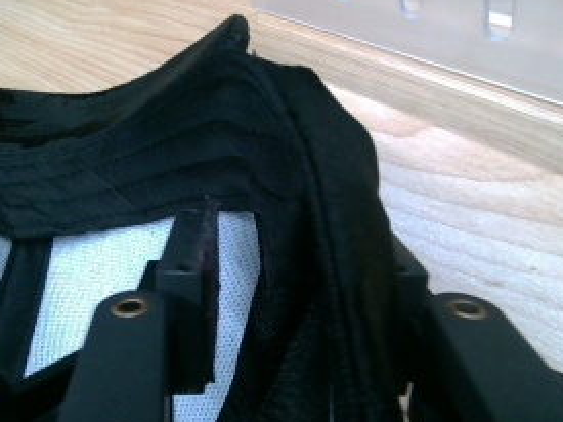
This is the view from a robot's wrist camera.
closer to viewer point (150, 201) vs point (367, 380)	Point (367, 380).
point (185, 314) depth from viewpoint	0.077 meters.
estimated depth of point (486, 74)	0.206 meters.
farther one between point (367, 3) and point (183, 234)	Point (367, 3).
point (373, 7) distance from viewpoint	0.217 meters.
